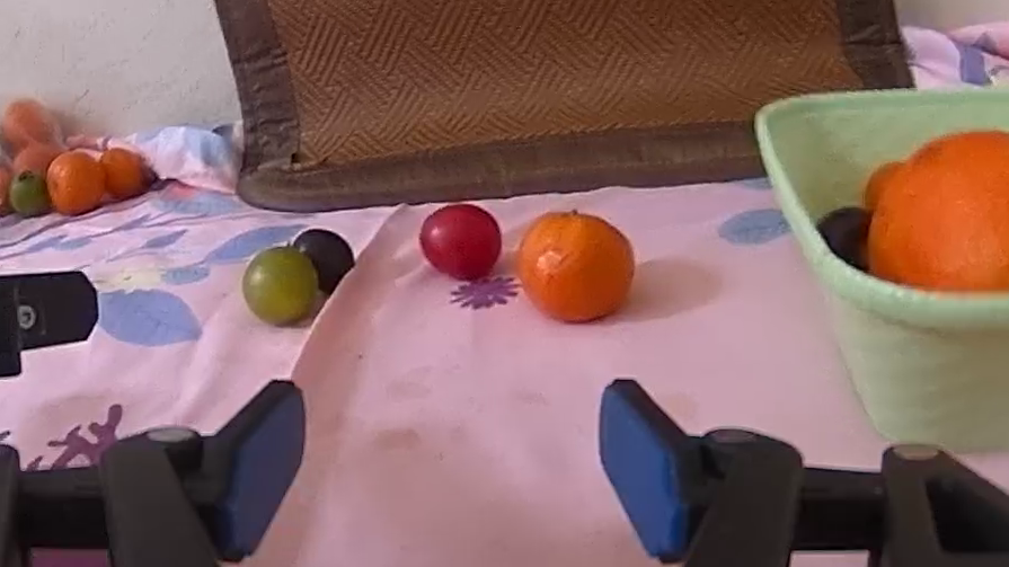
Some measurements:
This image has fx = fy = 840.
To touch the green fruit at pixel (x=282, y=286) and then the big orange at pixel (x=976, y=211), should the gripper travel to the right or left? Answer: right
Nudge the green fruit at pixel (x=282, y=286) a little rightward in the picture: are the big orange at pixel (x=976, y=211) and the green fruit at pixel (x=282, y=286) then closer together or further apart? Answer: closer together
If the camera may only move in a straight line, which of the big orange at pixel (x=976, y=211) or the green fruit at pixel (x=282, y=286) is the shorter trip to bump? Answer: the big orange
